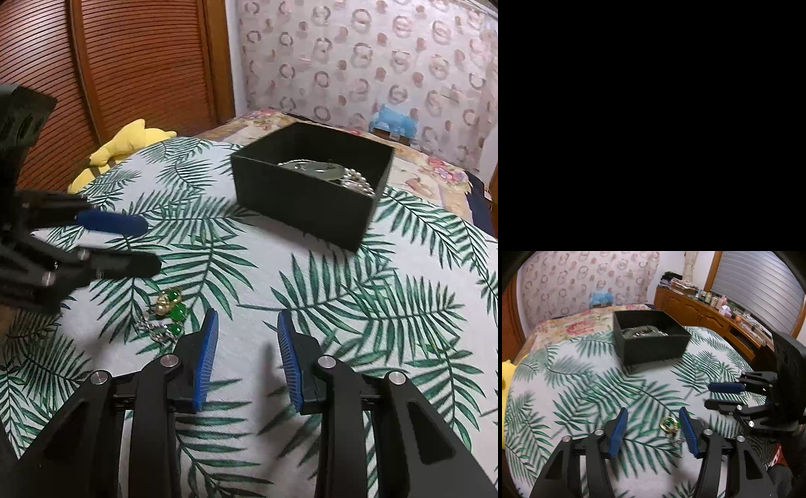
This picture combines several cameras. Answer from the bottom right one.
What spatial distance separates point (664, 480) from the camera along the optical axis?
10.1cm

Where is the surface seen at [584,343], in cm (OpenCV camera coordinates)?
(-15.2, -8.2, 21.7)

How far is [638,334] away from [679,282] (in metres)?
1.71

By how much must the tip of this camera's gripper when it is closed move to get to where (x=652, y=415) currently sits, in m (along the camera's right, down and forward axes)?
(-0.001, 0.012, 0.023)

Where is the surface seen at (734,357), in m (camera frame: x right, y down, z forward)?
(0.264, -0.075, 0.313)

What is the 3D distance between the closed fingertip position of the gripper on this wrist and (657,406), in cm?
3.3

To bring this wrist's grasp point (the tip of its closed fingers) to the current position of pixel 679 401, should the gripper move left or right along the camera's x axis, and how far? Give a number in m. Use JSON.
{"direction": "right", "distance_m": 0.040}

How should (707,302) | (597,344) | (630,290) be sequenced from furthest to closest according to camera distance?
(630,290), (707,302), (597,344)

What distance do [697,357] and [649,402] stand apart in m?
0.17

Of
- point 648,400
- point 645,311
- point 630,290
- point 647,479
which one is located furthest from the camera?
point 630,290

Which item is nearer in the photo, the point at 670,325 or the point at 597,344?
the point at 597,344

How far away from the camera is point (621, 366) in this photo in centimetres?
19.6

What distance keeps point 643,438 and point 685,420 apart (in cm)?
6.2

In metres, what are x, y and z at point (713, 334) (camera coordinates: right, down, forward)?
(0.229, -0.175, 0.381)

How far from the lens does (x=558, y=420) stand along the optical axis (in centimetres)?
11.4

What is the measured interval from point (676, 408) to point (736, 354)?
331mm

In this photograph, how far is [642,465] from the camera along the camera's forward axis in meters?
0.11

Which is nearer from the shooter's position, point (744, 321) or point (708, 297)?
point (744, 321)

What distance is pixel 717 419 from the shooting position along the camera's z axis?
166mm

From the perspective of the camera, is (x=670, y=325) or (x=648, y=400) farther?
(x=670, y=325)

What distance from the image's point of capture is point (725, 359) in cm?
28.9

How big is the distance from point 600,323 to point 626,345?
0.89m

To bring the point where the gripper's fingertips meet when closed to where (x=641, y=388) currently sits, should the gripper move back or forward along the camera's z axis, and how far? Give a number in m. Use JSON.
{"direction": "forward", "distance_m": 0.046}

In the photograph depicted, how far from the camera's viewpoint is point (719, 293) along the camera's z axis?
1.19m

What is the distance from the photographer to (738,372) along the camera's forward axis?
264mm

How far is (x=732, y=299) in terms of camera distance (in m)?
1.06

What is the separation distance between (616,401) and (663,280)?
7.412 feet
